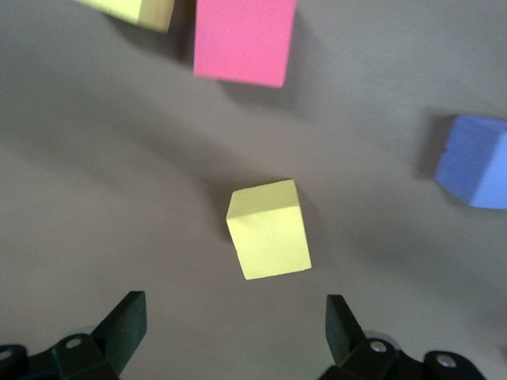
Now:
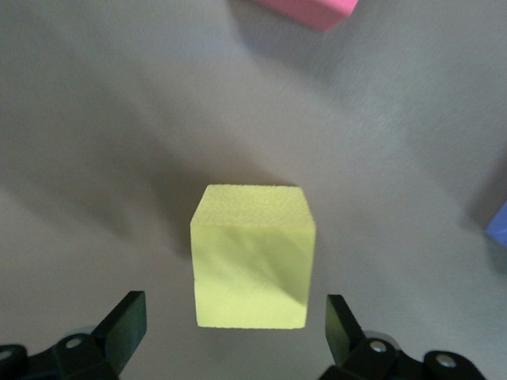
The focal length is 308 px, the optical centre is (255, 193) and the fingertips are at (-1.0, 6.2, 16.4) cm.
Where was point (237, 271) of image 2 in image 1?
[260, 241]
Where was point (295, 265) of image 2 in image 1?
[294, 230]
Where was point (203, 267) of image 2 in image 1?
[240, 242]
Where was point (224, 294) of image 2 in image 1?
[256, 256]
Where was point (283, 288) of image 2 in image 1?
[291, 246]
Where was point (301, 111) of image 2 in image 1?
[280, 130]
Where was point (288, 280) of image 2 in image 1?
[293, 240]
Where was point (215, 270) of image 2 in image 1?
[247, 243]
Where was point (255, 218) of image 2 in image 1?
[263, 207]
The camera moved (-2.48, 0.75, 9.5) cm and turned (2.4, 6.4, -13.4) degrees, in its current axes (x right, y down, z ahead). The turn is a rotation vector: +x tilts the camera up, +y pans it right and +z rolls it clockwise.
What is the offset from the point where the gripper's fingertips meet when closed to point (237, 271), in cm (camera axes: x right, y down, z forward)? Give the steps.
In image 1: (260, 241)
Lens distortion: small
Without the rotation = (260, 241) rotated by (-2.4, -6.4, 13.4) degrees = (213, 250)
Disparity in x = 213 − 237 = -24 px
Pixels from centre = 213 − 255 = -42 px
Depth = (focal length × move right − pixels from centre × move ahead) / disparity = (308 × (-2.48) − (-42) × 9.5) / (-24) = (-763.84 − (-399)) / (-24) = -364.84 / (-24) = 15.2 cm
Right of the camera = (x − centre x) × depth / focal length = (237 − 255) × 15.2 / 308 = -0.9 cm
Down from the camera = (y − centre y) × depth / focal length = (271 − 193) × 15.2 / 308 = 3.8 cm
Offset = (right, down, depth) − fingertips = (-0.9, 3.8, 15.2) − (-1.0, 6.2, 16.4) = (0.1, -2.4, -1.2) cm
Is that point where the fingertips would close? no
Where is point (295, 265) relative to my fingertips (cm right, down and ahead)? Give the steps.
In image 1: (294, 230)
Lens distortion: small
Without the rotation = (294, 230) rotated by (-2.4, -6.4, 13.4) degrees = (249, 247)
Disparity in x = 249 − 295 = -46 px
Pixels from centre = 249 − 255 = -6 px
Depth = (focal length × move right − pixels from centre × move ahead) / disparity = (308 × (-2.48) − (-6) × 9.5) / (-46) = (-763.84 − (-57)) / (-46) = -706.84 / (-46) = 15.4 cm
Right of the camera = (x − centre x) × depth / focal length = (295 − 255) × 15.4 / 308 = 2.0 cm
Down from the camera = (y − centre y) × depth / focal length = (265 − 193) × 15.4 / 308 = 3.6 cm
Offset = (right, down, depth) − fingertips = (2.0, 3.6, 15.4) − (-1.0, 6.2, 16.4) = (3.0, -2.6, -1.0) cm
Is that point where the fingertips would close? no
